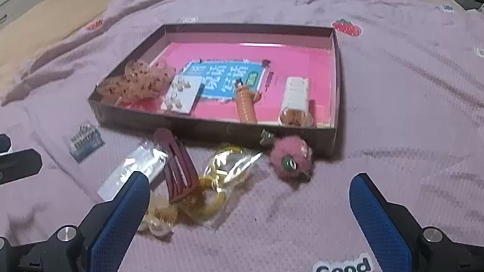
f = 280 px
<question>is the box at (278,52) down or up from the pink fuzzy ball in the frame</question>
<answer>up</answer>
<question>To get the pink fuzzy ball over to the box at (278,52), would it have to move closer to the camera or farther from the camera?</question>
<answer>farther</answer>
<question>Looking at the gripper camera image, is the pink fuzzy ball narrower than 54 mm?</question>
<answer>yep</answer>
